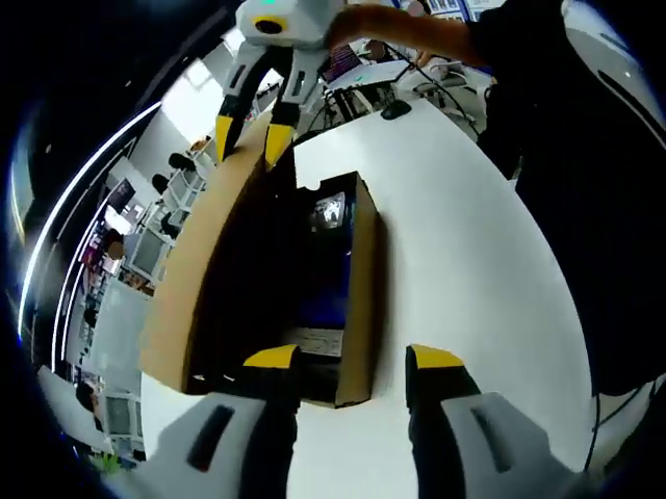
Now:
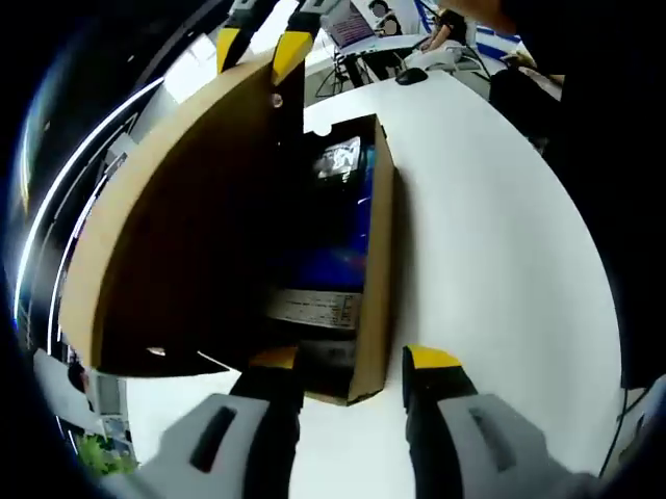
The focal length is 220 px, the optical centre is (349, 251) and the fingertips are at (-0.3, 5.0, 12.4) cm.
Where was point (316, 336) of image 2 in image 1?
[314, 361]
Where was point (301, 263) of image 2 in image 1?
[302, 306]
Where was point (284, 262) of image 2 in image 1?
[289, 305]
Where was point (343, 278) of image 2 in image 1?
[335, 317]
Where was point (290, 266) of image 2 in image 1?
[294, 309]
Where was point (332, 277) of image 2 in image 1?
[326, 316]
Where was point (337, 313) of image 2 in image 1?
[329, 344]
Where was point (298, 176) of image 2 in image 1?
[295, 229]
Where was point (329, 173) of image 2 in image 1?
[320, 228]
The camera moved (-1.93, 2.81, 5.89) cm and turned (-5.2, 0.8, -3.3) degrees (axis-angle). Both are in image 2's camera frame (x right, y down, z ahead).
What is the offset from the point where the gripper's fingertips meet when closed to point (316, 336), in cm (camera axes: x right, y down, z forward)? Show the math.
Match in image 1: (314, 361)
Lens distortion: small
With the camera's turn undone = (314, 361) rotated by (5.2, -0.8, 3.3) degrees = (307, 335)
Parallax in x = 307 - 316 = -9 px, too small to triangulate
Depth: about 19.3 cm
Right of the camera: about -3.1 cm
Down from the camera: about 7.9 cm
Offset = (right, down, depth) - fingertips = (-3.1, 7.9, 19.3) - (-0.3, 5.0, 12.4) = (-2.8, 2.9, 6.9) cm
Would closing now pinch that exact spot? no
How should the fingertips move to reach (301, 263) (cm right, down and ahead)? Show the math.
Match in image 1: (302, 306)
Lens distortion: too large to triangulate
Depth: about 20.0 cm
Right of the camera = (x - centre x) * depth / focal length = (301 - 349) * 20.0 / 220 = -4.4 cm
Down from the camera = (y - centre y) * depth / focal length = (263 - 251) * 20.0 / 220 = 1.1 cm
Offset = (right, down, depth) - fingertips = (-4.4, 1.1, 20.0) - (-0.3, 5.0, 12.4) = (-4.1, -3.9, 7.6) cm
Would closing now pinch that exact spot? no
